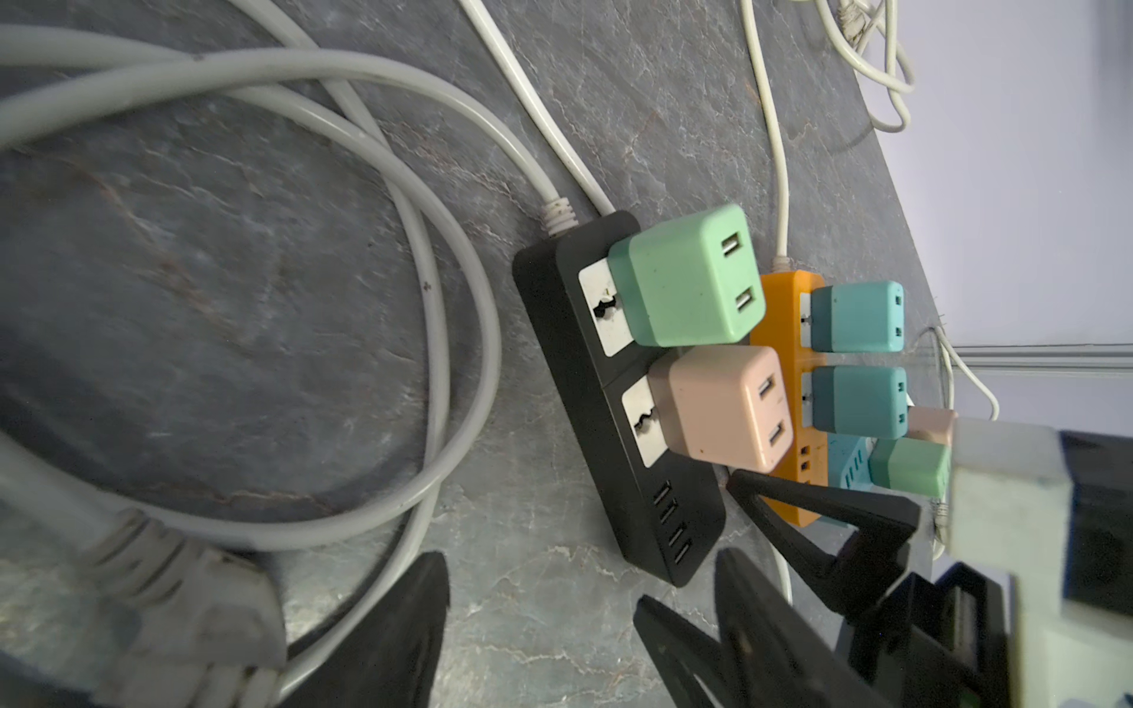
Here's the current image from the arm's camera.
[request] How wide do my fingers need to spread to hold the mint green plug near (682, 269)? Answer in a sentence.
[reply] A grasp on the mint green plug near (682, 269) requires a jaw opening of about 0.049 m.
[request] Find the depth of the pale pink plug near (717, 389). Answer in a sentence.
[reply] From where the picture was taken, the pale pink plug near (717, 389) is about 0.145 m away.
[request] closest to cam between the mint green plug near (682, 269) and the black power strip? Answer in a sentence.
[reply] Comparing the mint green plug near (682, 269) with the black power strip, the nearer to the camera is the mint green plug.
